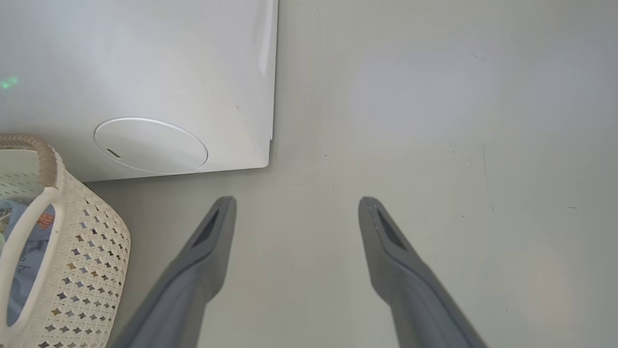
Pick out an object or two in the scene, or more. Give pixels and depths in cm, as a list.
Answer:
- washing machine [72, 24]: 16.1 cm

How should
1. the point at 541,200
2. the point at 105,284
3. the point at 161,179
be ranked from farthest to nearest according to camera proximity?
the point at 161,179 → the point at 541,200 → the point at 105,284

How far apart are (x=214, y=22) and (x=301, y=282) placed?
0.815 feet

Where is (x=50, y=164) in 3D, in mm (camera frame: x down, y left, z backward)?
(-7, 209, -232)

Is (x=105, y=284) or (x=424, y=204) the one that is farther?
(x=424, y=204)

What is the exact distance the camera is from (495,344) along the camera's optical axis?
280mm

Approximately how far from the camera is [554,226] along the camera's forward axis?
322 mm

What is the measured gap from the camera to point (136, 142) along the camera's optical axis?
0.886 ft

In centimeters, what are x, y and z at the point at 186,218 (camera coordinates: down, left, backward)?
(5.3, 14.4, -36.0)

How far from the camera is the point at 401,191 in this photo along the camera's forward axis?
1.161 feet

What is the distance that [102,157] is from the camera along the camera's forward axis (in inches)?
11.41

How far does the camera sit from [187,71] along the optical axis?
0.659 feet

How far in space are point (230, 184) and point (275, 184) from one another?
0.06m

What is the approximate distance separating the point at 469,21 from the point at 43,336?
62.2 cm

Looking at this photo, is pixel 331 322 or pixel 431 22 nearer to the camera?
pixel 331 322

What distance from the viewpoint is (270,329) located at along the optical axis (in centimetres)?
29.8

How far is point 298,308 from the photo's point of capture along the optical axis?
1.000ft

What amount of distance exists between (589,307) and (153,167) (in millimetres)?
432
